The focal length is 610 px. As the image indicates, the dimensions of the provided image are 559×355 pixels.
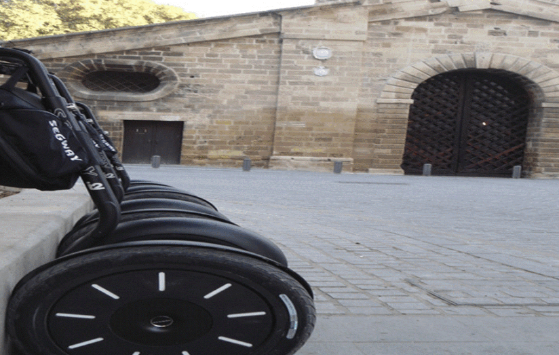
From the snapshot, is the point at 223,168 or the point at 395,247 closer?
the point at 395,247

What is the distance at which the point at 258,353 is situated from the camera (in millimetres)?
1919

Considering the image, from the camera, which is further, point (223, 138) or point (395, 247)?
point (223, 138)

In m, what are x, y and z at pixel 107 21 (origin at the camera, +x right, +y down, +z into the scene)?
(-8.59, -7.79, 30.58)

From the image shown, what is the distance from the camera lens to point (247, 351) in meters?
1.92

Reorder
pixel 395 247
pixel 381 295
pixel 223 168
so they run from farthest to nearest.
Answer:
pixel 223 168, pixel 395 247, pixel 381 295

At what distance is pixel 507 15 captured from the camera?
21.4m

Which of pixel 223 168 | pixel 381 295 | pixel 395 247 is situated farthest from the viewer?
pixel 223 168

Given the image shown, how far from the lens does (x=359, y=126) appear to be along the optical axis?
21044 millimetres

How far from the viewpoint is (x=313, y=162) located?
20.8 meters

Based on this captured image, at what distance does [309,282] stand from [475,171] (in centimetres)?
1983

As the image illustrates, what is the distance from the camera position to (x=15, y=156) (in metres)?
1.92

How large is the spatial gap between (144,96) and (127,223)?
18.8 meters

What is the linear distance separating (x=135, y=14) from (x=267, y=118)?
13952mm

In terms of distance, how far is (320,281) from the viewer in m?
3.91

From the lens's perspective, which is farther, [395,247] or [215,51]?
[215,51]

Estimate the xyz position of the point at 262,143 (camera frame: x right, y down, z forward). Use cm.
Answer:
(-57, -117, 2104)

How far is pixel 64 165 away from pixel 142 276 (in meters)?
0.45

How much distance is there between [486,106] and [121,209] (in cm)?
2131

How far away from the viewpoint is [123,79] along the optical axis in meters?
21.4

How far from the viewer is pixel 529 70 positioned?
21.2 m

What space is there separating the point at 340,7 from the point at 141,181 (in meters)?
17.8

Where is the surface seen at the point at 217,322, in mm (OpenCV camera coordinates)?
(-189, 443, 1873)
